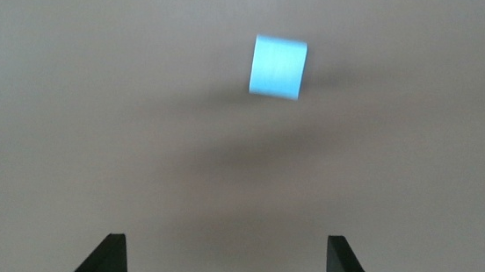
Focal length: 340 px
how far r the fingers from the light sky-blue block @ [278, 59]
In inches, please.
~11.2 in
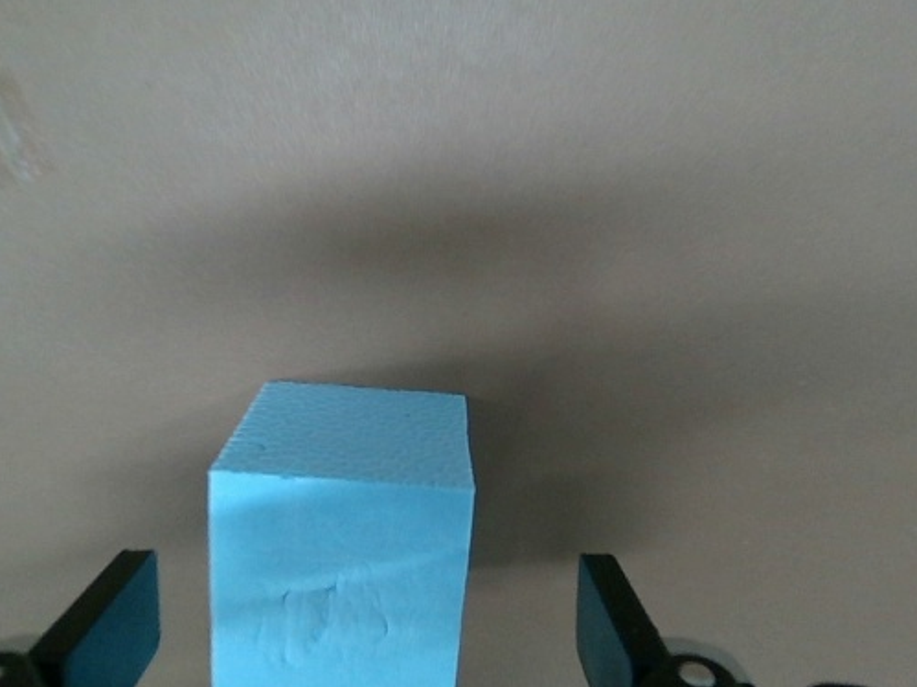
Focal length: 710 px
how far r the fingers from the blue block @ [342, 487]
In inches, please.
~1.2 in
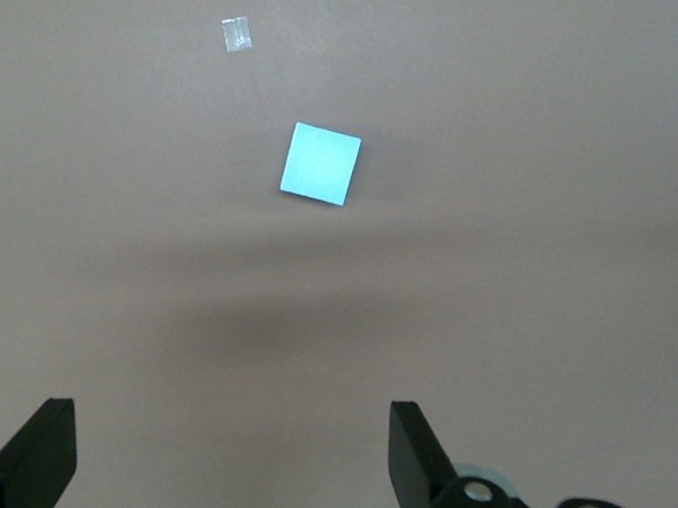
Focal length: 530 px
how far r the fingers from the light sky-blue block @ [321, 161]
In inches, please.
~13.8 in
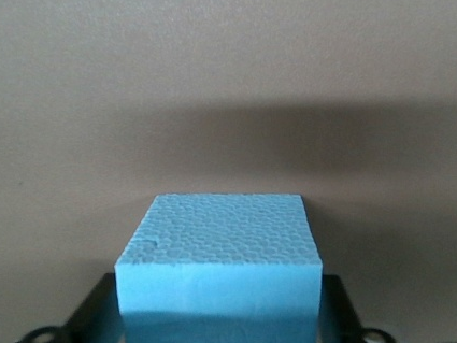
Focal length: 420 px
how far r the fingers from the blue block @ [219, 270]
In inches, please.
~1.9 in
